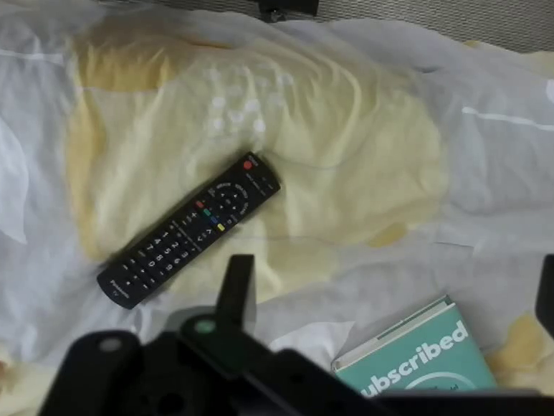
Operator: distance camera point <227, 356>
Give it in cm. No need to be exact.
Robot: 10 centimetres
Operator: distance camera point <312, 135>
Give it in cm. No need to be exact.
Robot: 53 centimetres
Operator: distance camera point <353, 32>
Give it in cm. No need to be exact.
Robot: 58 centimetres
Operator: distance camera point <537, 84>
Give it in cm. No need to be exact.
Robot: 58 centimetres
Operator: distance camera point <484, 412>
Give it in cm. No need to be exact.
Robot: 9 centimetres
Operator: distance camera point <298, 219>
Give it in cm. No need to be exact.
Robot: 55 centimetres
